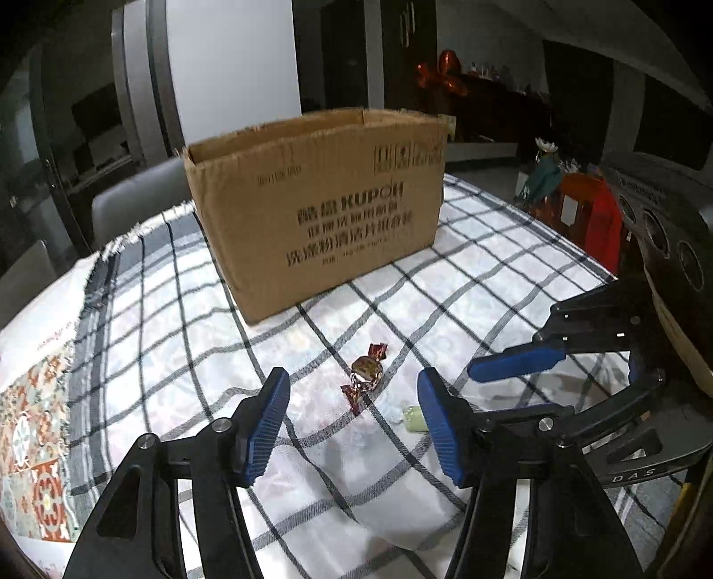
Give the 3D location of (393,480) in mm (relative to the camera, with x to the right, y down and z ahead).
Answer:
(25, 112, 145)

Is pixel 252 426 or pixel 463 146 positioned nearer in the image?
pixel 252 426

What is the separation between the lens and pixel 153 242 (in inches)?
15.21

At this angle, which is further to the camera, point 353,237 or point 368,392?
point 353,237

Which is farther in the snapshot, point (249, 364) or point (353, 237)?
point (353, 237)

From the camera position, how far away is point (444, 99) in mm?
2034

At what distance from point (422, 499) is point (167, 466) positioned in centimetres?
14.4

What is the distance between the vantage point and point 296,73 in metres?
0.955

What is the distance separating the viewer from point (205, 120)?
2.941 ft

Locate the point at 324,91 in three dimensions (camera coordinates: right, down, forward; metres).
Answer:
(-0.363, -2.636, 2.668)

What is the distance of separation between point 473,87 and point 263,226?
3145 millimetres

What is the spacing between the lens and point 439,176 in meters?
0.247

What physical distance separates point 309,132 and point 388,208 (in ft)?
0.498

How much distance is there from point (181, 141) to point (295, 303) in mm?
1219

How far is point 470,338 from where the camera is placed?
0.220 meters

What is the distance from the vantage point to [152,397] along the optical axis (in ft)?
0.609

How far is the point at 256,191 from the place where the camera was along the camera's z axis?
16.5cm
